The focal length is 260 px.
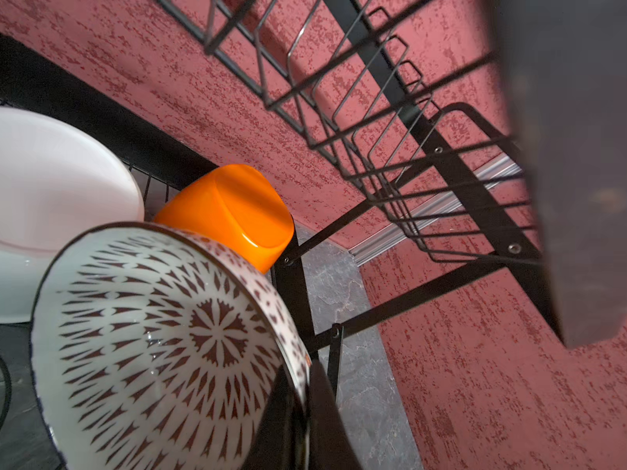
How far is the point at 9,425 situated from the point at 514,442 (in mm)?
573

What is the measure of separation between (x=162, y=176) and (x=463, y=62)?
0.389 m

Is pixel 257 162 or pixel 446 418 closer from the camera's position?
pixel 257 162

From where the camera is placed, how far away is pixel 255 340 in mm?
124

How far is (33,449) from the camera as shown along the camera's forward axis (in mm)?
135

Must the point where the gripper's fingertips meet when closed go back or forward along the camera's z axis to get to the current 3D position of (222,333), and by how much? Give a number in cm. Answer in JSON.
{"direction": "forward", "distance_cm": 3.5}

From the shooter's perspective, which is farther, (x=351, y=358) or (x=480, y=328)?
(x=480, y=328)

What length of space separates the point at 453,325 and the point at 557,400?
5.98 inches

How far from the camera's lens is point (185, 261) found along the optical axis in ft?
0.382

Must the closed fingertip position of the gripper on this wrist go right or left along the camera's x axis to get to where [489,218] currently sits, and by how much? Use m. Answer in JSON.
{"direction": "right", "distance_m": 0.127}

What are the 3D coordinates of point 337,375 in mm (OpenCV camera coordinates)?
(18, 106, 219)

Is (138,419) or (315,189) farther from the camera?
(315,189)

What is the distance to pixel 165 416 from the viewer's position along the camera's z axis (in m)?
0.125

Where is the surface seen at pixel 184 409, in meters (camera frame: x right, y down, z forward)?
(-0.064, 0.080, 0.128)

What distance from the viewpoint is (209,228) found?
20.1cm

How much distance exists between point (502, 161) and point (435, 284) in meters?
0.448

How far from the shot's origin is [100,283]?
0.106 metres

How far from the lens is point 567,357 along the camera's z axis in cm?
41.4

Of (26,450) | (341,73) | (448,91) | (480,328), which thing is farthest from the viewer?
(480,328)

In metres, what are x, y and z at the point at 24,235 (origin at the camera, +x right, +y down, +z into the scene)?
(-0.134, 0.000, 0.113)

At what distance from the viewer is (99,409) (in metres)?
0.113

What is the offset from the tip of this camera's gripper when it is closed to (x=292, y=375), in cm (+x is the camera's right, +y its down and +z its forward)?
(0.2, -1.2, -2.3)

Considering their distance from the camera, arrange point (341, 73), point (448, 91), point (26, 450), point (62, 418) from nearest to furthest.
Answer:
point (62, 418), point (26, 450), point (341, 73), point (448, 91)

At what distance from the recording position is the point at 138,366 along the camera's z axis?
0.126m

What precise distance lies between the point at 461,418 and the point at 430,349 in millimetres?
104

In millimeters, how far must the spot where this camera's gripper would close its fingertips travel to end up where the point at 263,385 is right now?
35

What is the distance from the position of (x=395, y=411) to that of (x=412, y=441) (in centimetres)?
4.6
